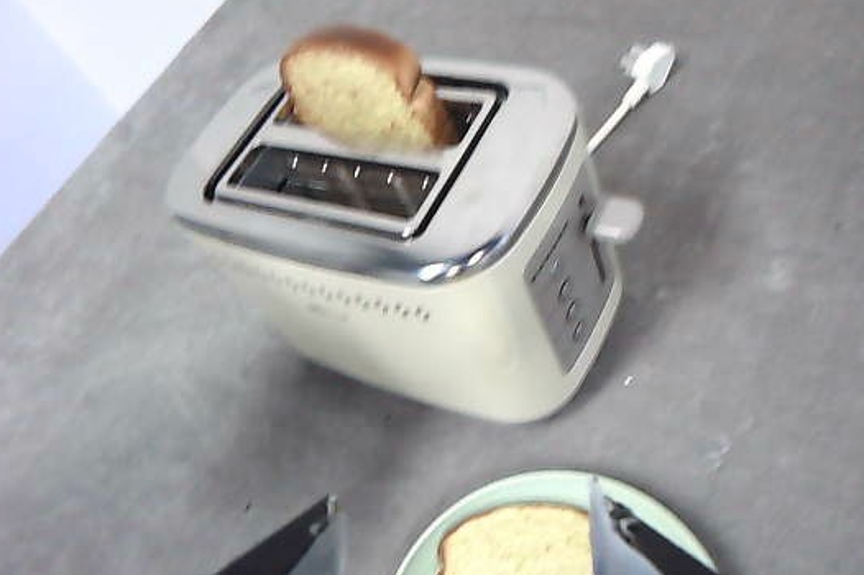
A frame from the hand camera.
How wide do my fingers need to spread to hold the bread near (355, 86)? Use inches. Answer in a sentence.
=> The breadth of the bread near (355, 86) is about 2.5 inches.
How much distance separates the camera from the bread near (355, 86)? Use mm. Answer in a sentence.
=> Looking through the camera, the bread near (355, 86) is about 427 millimeters away.
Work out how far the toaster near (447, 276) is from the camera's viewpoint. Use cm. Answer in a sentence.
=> In camera coordinates, the toaster near (447, 276) has a depth of 36.2 centimeters.
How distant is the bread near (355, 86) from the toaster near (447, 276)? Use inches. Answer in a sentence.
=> The distance of the toaster near (447, 276) from the bread near (355, 86) is about 5.7 inches.
